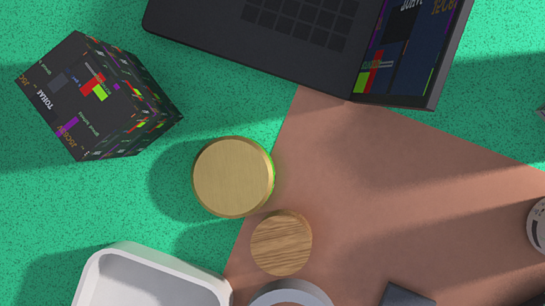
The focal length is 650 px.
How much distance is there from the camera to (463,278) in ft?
2.200

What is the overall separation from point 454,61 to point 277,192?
22.8cm

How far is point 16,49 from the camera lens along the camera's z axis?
706mm

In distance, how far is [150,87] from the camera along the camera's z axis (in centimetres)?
64.0

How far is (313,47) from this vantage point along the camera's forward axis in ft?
2.183

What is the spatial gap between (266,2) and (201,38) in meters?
0.076

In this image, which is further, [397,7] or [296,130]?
[296,130]

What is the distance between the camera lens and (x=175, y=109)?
67.9 cm

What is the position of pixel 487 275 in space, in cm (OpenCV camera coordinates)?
(22.2, 12.6, 66.8)

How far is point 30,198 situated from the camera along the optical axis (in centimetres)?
71.0

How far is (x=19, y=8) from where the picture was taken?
2.312 ft

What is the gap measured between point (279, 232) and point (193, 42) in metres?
0.218

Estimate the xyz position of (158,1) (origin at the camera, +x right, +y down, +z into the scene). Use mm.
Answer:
(-119, -159, 678)

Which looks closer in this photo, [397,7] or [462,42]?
[397,7]

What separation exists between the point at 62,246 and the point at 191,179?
174 mm

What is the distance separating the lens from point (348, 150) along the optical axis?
67.7 centimetres

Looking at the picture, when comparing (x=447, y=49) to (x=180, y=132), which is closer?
(x=447, y=49)
